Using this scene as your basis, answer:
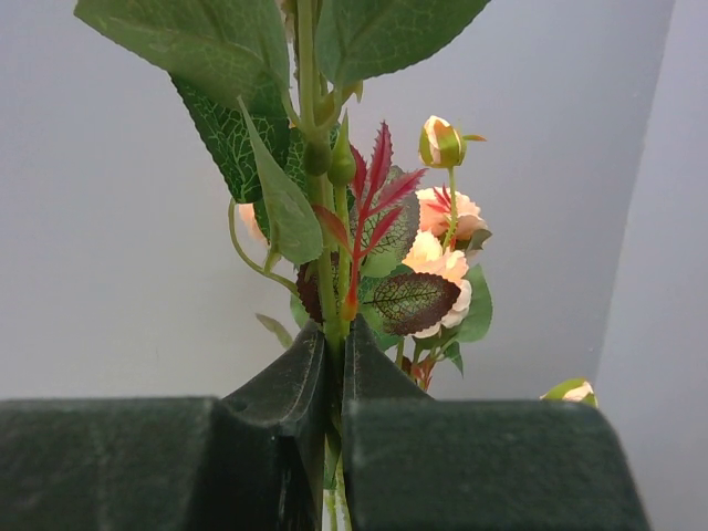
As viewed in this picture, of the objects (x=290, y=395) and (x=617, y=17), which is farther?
(x=617, y=17)

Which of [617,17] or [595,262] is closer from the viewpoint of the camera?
[617,17]

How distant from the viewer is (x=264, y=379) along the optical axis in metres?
0.089

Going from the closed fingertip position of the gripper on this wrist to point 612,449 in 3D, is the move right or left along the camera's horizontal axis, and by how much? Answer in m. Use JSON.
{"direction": "right", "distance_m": 0.025}

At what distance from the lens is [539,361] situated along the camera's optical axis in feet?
1.760

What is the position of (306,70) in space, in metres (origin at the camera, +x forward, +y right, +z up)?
(0.098, -0.011, 0.045)

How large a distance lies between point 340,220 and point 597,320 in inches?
20.23

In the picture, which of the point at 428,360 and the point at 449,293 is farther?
the point at 428,360

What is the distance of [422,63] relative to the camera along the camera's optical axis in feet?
1.424

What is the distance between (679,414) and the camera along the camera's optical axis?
0.425 m

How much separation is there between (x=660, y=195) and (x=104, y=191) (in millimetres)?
575

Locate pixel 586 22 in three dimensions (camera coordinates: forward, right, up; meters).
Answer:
(0.436, 0.233, 0.249)

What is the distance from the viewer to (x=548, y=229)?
19.29 inches

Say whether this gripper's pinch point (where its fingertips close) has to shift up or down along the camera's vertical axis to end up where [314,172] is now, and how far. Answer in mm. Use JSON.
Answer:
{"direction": "up", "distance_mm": 43}

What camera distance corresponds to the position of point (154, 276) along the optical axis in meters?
0.467

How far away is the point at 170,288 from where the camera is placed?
47.3 centimetres

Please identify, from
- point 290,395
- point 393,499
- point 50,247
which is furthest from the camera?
point 50,247

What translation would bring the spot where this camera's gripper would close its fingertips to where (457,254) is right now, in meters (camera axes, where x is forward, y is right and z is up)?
(0.102, 0.064, 0.027)

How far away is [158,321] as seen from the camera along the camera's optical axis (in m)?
0.482

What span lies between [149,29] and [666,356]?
20.70 inches

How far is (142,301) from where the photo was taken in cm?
47.4

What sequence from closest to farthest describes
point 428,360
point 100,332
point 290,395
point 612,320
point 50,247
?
point 290,395
point 428,360
point 50,247
point 100,332
point 612,320

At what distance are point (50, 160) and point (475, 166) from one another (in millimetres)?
432

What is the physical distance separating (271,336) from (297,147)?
41.4 centimetres

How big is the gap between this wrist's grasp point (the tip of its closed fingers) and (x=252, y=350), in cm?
37.8

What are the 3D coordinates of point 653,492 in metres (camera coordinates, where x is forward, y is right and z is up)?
(0.457, 0.315, -0.240)

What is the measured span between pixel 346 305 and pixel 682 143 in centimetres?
46.0
